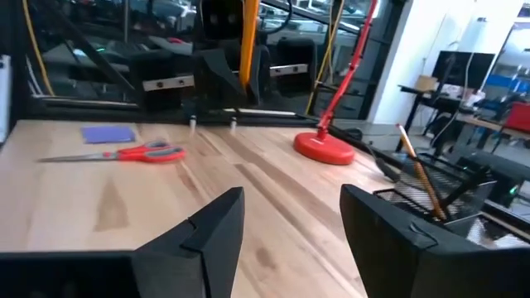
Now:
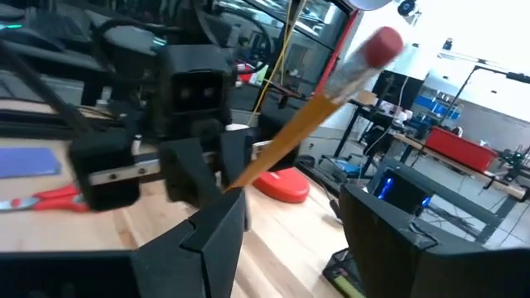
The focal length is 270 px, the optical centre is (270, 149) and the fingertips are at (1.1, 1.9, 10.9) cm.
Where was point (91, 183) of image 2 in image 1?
[145, 89]
